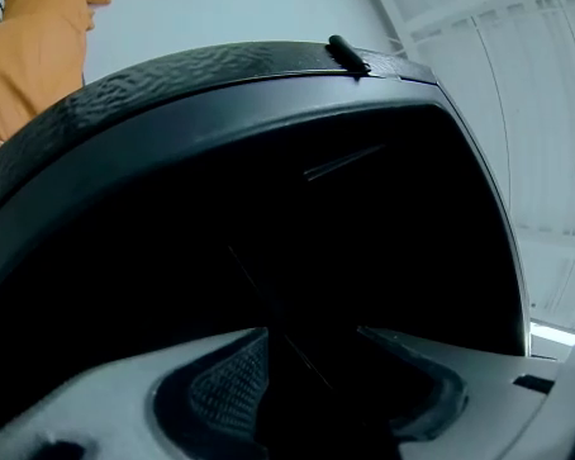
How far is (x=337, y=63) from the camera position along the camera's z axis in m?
0.048

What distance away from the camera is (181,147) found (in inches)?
1.26

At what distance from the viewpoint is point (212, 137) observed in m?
0.034

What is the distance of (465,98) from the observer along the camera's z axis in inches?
38.89

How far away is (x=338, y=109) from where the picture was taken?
45 mm

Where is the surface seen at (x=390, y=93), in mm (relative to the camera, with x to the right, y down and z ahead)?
(36, -51, 55)

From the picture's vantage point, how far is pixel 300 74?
1.66 inches

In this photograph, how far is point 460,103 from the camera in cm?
104.8

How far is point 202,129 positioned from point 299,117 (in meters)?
0.021

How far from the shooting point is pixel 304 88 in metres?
0.042

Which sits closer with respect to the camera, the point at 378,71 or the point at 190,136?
the point at 190,136

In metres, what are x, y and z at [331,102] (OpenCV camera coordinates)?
(0.011, -0.034, 0.044)

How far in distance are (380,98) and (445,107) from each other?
0.217 feet

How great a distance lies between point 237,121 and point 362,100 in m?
0.039
